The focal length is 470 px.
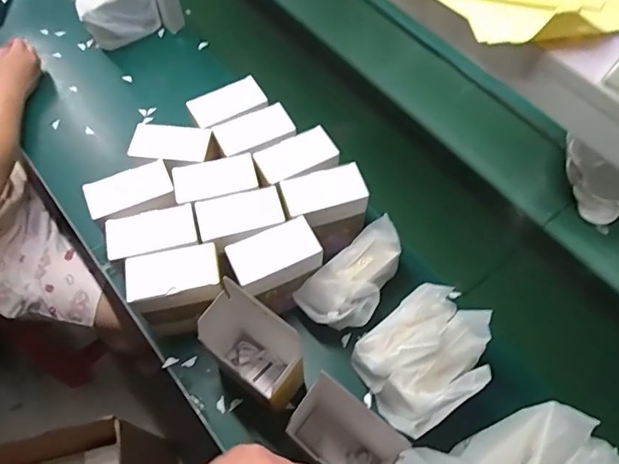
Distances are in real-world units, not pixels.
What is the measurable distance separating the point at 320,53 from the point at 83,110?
0.535 m

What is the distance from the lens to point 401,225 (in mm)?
866

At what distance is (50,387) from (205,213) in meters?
1.022

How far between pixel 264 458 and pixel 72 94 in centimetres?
89.2

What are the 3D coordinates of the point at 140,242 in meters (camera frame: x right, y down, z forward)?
(-0.233, 0.015, 0.653)

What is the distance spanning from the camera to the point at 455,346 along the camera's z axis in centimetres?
63.1

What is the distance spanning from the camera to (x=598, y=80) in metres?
0.411

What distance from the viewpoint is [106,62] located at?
1054mm

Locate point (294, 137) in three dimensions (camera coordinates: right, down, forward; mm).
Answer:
(-24, -149, 747)

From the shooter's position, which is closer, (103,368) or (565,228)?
(565,228)

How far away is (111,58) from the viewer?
1071 millimetres

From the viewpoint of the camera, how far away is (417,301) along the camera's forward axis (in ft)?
2.176

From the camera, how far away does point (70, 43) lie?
3.520 feet

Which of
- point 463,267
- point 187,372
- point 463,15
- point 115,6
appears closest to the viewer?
point 463,15

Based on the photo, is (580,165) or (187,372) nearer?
(187,372)

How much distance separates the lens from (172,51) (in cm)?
107.4

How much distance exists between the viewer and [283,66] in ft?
3.636

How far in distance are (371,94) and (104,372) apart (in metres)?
1.081

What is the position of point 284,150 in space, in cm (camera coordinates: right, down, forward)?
(-3.9, -12.7, 73.8)

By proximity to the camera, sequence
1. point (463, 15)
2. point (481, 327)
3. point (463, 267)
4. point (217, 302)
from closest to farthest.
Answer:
point (463, 15), point (217, 302), point (481, 327), point (463, 267)

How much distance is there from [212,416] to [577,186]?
0.753 metres

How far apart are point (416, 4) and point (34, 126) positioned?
2.698ft
